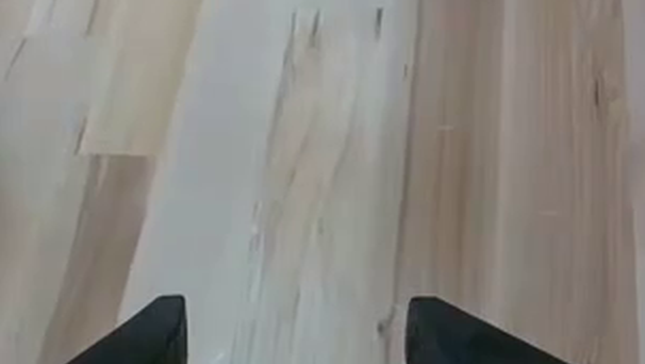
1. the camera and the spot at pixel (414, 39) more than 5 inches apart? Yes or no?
yes
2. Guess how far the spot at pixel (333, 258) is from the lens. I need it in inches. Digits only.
9.8
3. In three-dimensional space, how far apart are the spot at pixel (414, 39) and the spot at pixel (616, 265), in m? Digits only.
0.118
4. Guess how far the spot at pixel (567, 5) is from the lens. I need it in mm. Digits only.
292
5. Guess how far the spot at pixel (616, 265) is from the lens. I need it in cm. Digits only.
23.8
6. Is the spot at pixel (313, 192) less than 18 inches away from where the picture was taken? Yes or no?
yes
